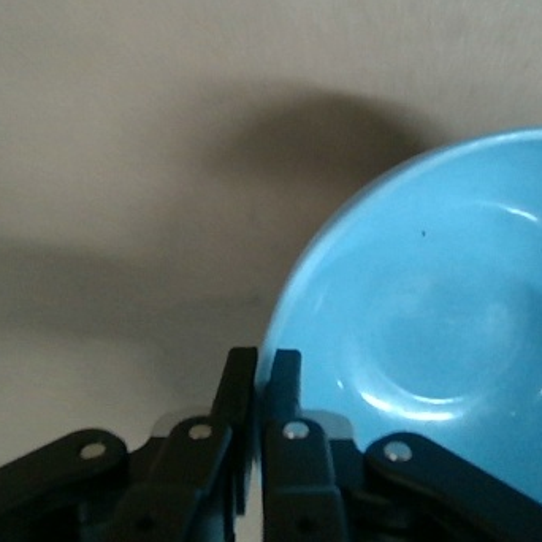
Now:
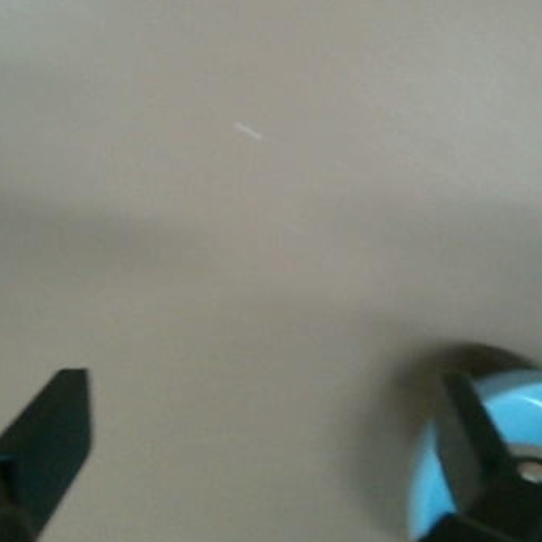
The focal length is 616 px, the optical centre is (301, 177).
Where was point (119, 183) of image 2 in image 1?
out of view
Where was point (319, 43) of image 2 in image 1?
out of view
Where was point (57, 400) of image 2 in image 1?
on the gripper
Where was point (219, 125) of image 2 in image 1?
out of view
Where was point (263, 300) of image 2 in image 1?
out of view
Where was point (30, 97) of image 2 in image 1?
out of view
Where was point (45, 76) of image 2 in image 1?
out of view
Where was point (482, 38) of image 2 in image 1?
out of view
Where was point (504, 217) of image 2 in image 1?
out of view
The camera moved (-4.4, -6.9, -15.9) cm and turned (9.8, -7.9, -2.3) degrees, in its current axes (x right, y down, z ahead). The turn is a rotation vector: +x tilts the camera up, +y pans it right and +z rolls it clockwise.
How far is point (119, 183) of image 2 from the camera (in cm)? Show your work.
Match in image 1: out of view, so can't triangulate
Depth by eye ~ 32.3 cm
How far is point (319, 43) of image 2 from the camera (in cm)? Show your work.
Match in image 1: out of view, so can't triangulate
Depth by eye ~ 32.3 cm
